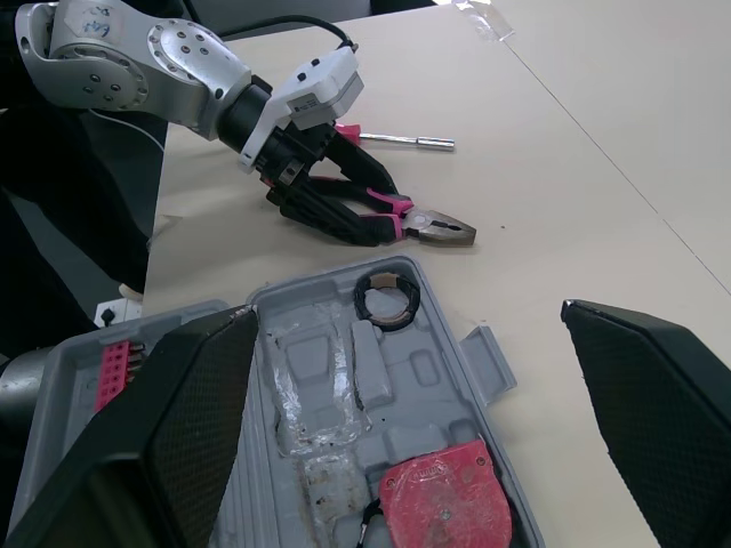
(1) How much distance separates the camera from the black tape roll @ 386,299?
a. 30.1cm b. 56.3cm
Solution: a
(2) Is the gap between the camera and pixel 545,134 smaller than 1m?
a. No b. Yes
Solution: b
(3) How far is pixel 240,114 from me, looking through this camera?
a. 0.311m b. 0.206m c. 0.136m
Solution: a
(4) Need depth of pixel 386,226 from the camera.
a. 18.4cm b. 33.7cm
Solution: b
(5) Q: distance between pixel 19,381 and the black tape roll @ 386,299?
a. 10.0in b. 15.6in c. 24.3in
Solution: a
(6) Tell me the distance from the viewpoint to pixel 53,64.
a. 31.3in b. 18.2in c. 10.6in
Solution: c
